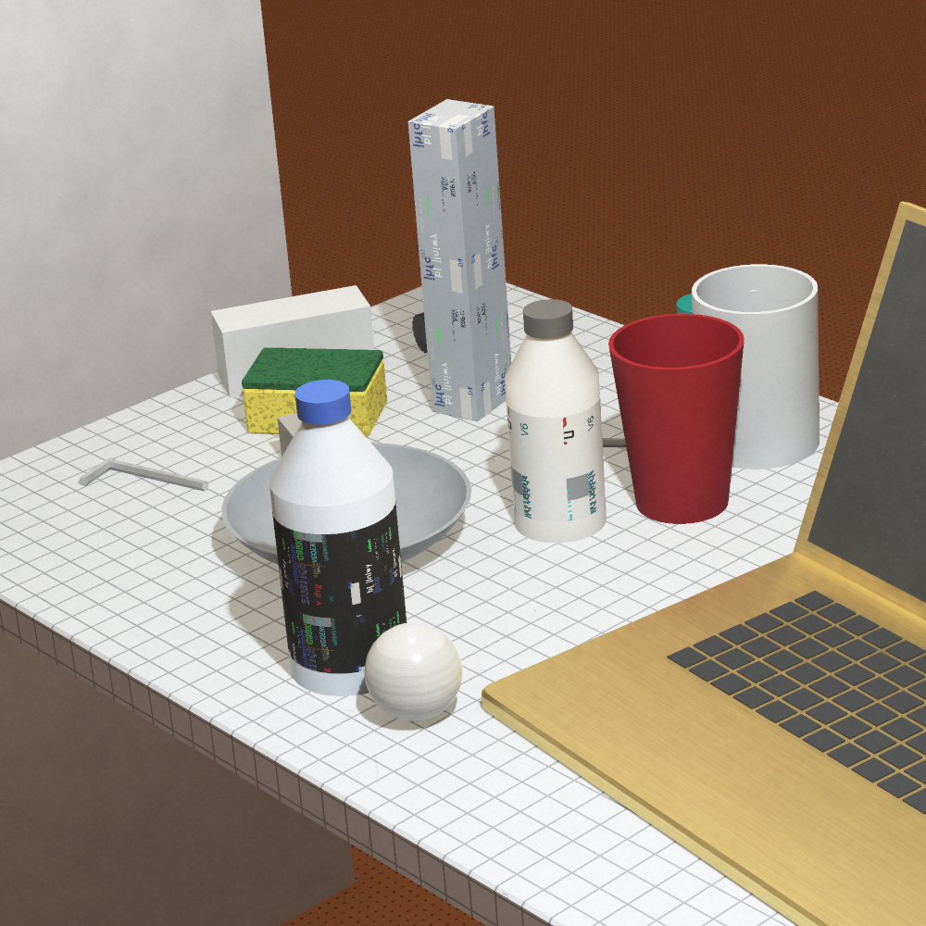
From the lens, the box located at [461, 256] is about 6 feet away.
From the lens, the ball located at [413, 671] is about 5 feet away.
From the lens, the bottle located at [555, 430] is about 5 feet away.
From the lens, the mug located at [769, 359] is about 6 feet away.
